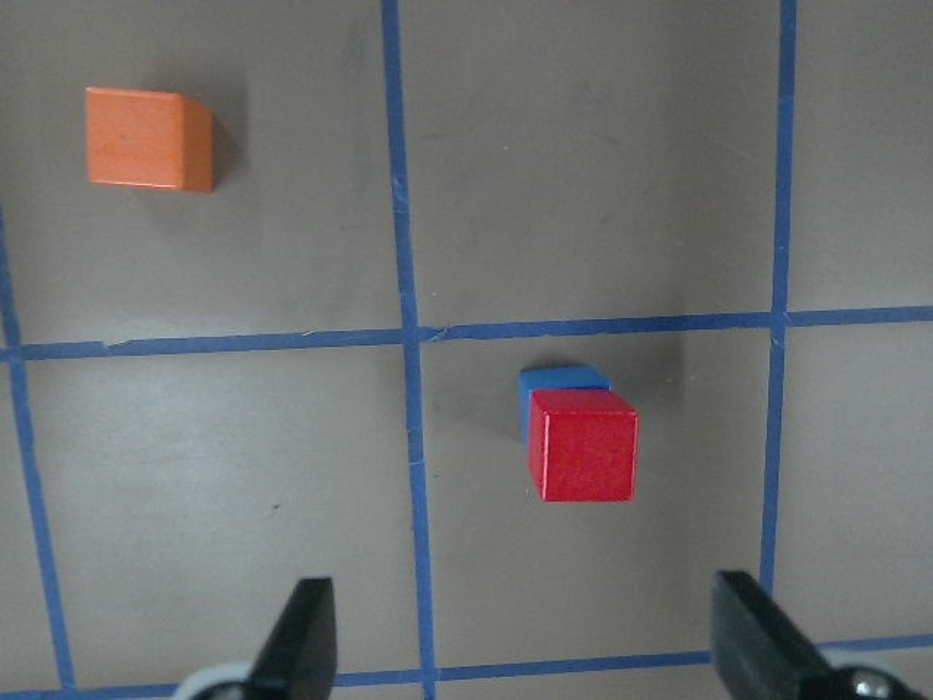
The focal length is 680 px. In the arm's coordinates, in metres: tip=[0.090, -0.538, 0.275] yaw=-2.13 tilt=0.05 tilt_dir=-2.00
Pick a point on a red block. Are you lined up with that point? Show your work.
Red block: at (585, 429)
Spot straight below the gripper: (470, 395)
Gap right in the image ≈ 0.053 m
Gap up in the image ≈ -0.002 m
Image right, in the arm's axes = (cos(yaw), sin(yaw)) = (cos(-2.13), sin(-2.13)) = (-0.531, -0.848)
Image up, in the arm's axes = (-sin(yaw), cos(yaw)) = (0.848, -0.531)
Move = gap right × image right + gap up × image up = 0.053 × (-0.531, -0.848) + (-0.002) × (0.848, -0.531) = (-0.030, -0.044) m
New position = tip + move = (0.090, -0.538) + (-0.030, -0.044) = (0.060, -0.582) m
Length of the move = √((-0.030)² + (-0.044)²) = 0.053 m
Lined up (within 0.02 m)? 0.053 ≥ 0.02, so no
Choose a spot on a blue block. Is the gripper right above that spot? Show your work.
Blue block: at (559, 378)
Spot straight below the gripper: (470, 395)
Gap right in the image ≈ 0.053 m
Gap up in the image ≈ 0.013 m
Image right, in the arm's axes = (cos(yaw), sin(yaw)) = (cos(-2.13), sin(-2.13)) = (-0.531, -0.848)
Image up, in the arm's axes = (-sin(yaw), cos(yaw)) = (0.848, -0.531)
Move = gap right × image right + gap up × image up = 0.053 × (-0.531, -0.848) + 0.013 × (0.848, -0.531) = (-0.017, -0.052) m
New position = tip + move = (0.090, -0.538) + (-0.017, -0.052) = (0.073, -0.590) m
Length of the move = √((-0.017)² + (-0.052)²) = 0.055 m
Lined up (within 0.02 m)? 0.055 ≥ 0.02, so no
